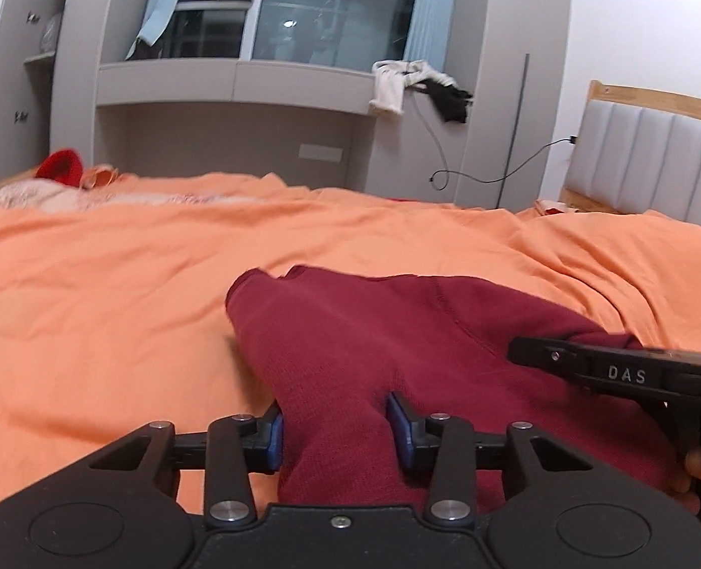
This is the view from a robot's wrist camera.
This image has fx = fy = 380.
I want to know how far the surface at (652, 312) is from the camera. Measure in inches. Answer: The camera is 15.7 in from the surface at (652, 312).
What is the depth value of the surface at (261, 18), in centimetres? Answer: The depth is 194.6 cm.
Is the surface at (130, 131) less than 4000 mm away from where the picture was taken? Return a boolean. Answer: true
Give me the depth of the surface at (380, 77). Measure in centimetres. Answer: Roughly 155.1 cm from the viewpoint.
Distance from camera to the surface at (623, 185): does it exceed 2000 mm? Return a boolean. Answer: false
